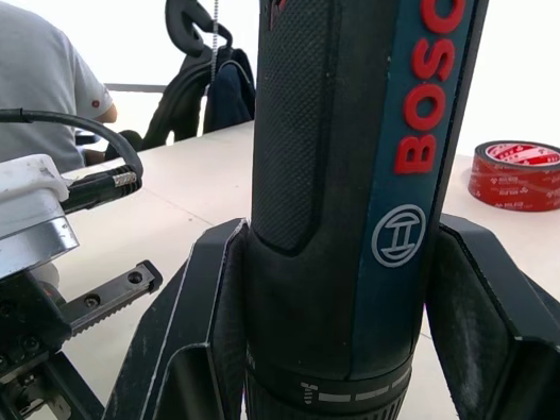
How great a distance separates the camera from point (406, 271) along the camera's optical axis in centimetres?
7.3

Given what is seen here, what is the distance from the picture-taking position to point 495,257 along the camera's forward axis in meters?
0.070

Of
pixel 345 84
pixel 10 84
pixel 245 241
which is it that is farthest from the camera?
pixel 10 84

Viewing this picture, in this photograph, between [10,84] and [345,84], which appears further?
[10,84]

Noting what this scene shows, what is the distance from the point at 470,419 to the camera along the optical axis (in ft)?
0.222

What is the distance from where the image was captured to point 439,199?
7.1cm

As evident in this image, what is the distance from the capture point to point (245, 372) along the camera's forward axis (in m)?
0.091

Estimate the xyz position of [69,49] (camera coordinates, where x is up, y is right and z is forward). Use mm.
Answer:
(337, -442, 870)

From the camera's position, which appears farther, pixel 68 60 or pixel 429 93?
pixel 68 60

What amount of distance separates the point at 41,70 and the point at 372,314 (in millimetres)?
950

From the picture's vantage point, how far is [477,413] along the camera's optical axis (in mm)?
65

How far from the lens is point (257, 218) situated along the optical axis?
77 millimetres

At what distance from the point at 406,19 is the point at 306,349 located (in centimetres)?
5.7

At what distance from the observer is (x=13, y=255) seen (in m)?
0.099

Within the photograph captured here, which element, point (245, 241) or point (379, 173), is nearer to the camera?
point (379, 173)

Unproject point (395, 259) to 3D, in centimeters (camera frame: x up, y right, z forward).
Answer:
(-0.8, 2.0, 7.1)

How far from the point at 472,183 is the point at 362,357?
18.59 inches

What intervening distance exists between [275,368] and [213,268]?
25 millimetres

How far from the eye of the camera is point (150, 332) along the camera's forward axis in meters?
0.062

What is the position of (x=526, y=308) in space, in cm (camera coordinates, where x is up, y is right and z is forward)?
(-1.5, 3.6, 6.1)

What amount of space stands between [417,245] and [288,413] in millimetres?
44

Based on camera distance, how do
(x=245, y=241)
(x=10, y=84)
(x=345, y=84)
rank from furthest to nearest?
(x=10, y=84)
(x=245, y=241)
(x=345, y=84)

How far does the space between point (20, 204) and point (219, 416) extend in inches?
2.80
